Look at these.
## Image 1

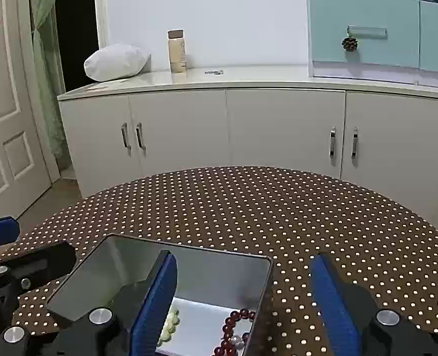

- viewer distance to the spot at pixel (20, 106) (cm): 185
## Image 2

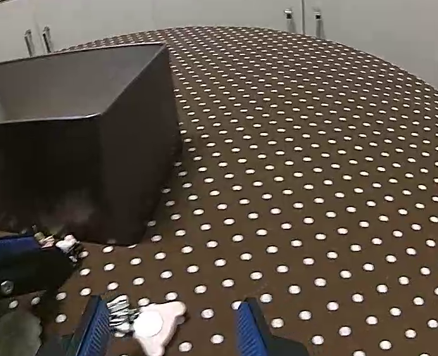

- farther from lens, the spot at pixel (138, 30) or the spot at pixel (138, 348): spot at pixel (138, 30)
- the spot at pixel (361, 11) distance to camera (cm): 86
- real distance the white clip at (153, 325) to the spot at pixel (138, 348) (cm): 1
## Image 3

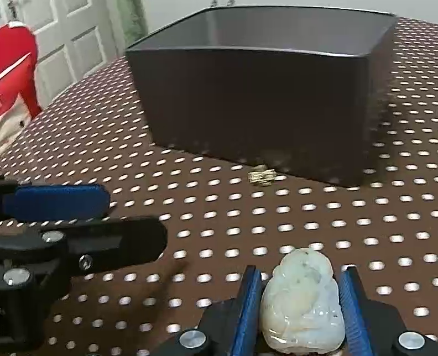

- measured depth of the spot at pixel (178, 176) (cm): 20
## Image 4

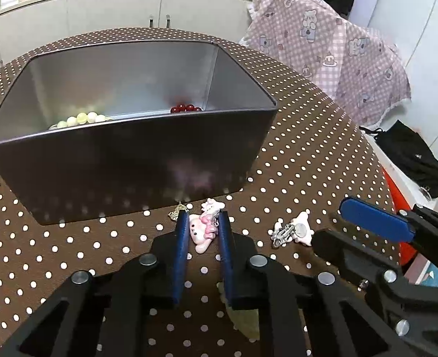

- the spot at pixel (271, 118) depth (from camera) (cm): 11
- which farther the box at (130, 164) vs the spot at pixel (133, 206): spot at pixel (133, 206)
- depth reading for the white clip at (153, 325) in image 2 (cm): 14
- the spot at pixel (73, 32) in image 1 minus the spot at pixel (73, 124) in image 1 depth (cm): 76
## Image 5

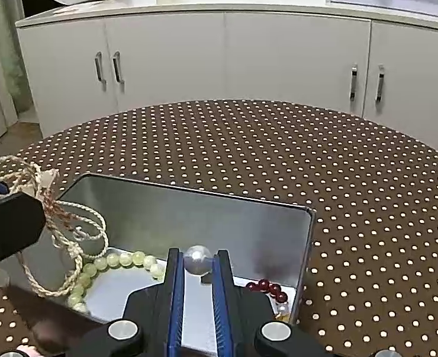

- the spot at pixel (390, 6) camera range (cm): 82
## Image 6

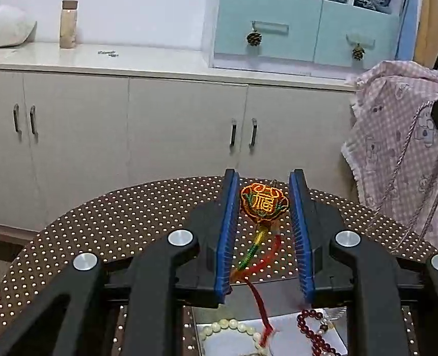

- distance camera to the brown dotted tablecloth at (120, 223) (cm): 41
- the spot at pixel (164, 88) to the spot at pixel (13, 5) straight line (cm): 96
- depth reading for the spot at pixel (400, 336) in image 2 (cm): 13
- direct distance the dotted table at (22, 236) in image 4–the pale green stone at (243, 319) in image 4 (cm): 14
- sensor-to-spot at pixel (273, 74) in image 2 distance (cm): 33
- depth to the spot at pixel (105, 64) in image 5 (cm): 107
